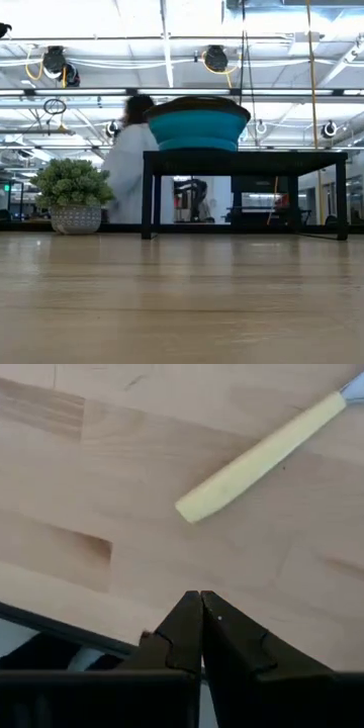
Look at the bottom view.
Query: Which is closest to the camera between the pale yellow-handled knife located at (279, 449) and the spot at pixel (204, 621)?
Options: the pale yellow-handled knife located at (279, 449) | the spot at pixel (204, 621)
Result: the spot at pixel (204, 621)
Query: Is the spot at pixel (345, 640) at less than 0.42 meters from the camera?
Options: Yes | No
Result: Yes
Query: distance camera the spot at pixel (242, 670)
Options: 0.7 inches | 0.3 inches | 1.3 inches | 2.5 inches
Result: 2.5 inches
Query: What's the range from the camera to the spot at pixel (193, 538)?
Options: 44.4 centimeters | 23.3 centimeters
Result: 23.3 centimeters
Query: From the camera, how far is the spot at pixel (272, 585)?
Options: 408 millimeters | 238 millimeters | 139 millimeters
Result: 238 millimeters
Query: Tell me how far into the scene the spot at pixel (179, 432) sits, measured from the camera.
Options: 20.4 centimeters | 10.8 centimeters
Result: 20.4 centimeters
